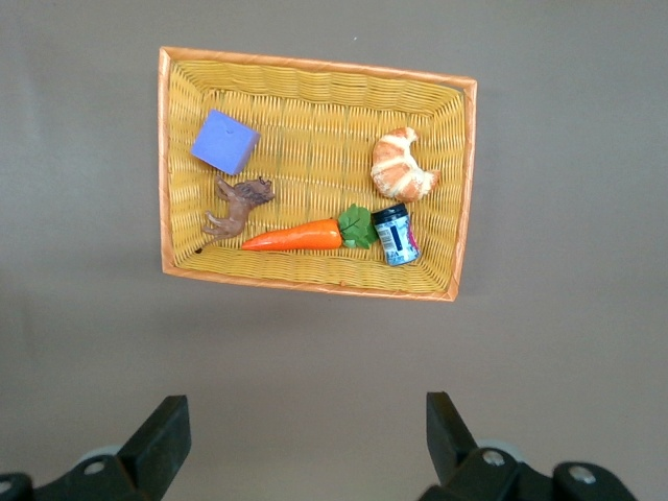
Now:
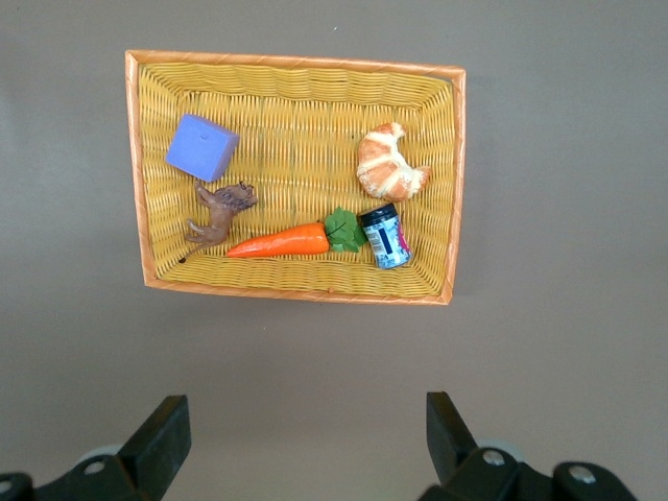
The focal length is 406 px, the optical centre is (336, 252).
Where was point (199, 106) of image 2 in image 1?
[223, 104]
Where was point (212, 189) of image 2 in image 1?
[232, 183]
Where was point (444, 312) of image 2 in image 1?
[448, 310]
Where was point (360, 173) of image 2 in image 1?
[375, 173]
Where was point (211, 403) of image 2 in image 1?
[217, 394]
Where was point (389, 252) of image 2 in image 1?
[400, 248]
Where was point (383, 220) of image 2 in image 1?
[395, 218]
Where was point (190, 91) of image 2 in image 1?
[215, 89]
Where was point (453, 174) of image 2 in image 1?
[462, 177]
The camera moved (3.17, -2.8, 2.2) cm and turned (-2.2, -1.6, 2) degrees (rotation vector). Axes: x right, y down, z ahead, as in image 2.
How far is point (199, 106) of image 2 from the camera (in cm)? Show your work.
Match in image 1: (223, 104)
Lens distortion: small
With the camera's turn undone = (223, 104) rotated by (2.2, 1.6, -2) degrees = (228, 91)
Shift in x = 228 - 199 = 29 px
Pixels from centre = 228 - 336 = -108 px
Depth = (focal length × move right - pixels from centre × move ahead) / shift = (406 × 3.17 - (-108) × 2.2) / 29 = (1287.02 - (-237.6)) / 29 = 1524.62 / 29 = 52.6 cm
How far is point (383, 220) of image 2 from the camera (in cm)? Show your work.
Match in image 1: (395, 218)
Lens distortion: small
With the camera's turn undone = (395, 218) rotated by (2.2, 1.6, -2) degrees = (405, 200)
Shift in x = 405 - 383 = 22 px
Pixels from centre = 405 - 336 = 69 px
Depth = (focal length × move right - pixels from centre × move ahead) / shift = (406 × 3.17 - 69 × 2.2) / 22 = (1287.02 - 151.8) / 22 = 1135.22 / 22 = 51.6 cm
